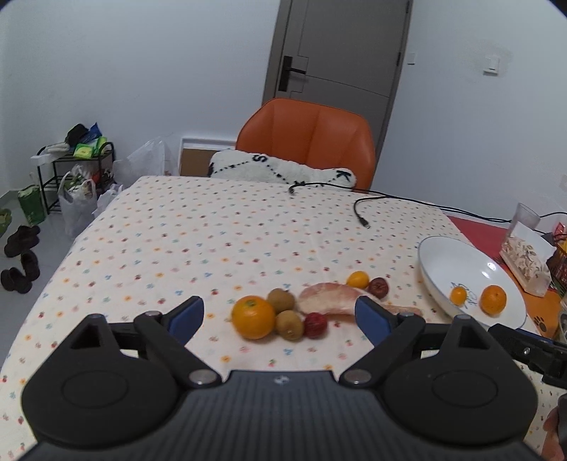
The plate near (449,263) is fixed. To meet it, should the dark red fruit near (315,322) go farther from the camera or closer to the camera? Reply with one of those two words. farther
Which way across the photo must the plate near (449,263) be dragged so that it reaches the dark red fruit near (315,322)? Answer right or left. left
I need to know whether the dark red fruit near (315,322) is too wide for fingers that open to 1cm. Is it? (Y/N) Y
